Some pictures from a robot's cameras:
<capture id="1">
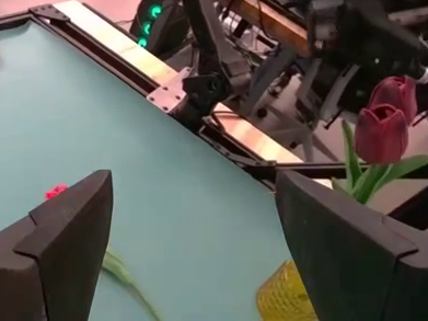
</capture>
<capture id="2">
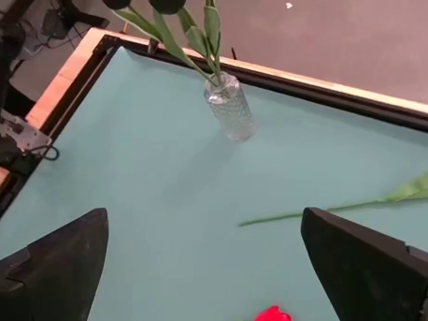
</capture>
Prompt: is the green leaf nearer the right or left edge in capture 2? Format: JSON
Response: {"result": "left"}

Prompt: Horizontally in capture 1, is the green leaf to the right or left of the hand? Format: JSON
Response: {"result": "right"}

